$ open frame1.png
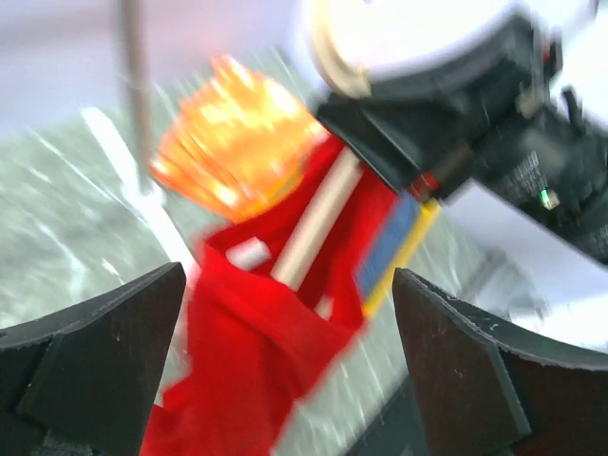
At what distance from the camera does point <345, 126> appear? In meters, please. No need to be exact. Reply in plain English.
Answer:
It's about 0.24 meters away.
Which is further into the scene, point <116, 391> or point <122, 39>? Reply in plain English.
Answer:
Point <122, 39> sits farther back.
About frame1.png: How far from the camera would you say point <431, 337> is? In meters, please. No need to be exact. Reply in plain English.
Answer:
Somewhere near 0.10 meters.
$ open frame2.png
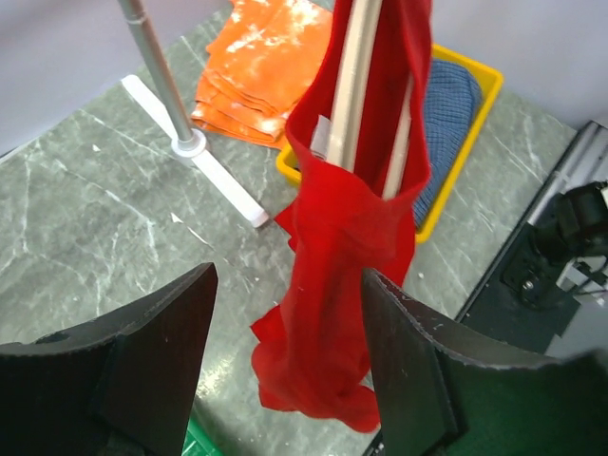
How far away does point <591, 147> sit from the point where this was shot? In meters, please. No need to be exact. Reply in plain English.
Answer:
Maybe 0.66 meters.
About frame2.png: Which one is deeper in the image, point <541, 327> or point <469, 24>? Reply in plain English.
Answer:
Point <469, 24> lies farther out.
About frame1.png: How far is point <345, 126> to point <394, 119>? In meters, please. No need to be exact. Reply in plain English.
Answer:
Looks like 0.03 meters.
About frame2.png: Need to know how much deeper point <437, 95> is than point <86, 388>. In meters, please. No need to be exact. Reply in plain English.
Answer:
It's 0.56 meters farther away.
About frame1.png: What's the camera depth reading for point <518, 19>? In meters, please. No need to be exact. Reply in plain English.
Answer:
I'd say 0.19 meters.
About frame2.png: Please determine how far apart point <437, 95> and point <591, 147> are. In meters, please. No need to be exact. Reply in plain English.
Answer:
Approximately 0.31 meters.
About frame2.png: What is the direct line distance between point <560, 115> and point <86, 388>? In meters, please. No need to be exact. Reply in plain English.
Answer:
My estimate is 0.85 meters.
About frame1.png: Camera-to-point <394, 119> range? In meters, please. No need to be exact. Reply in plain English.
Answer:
Roughly 0.22 meters from the viewpoint.
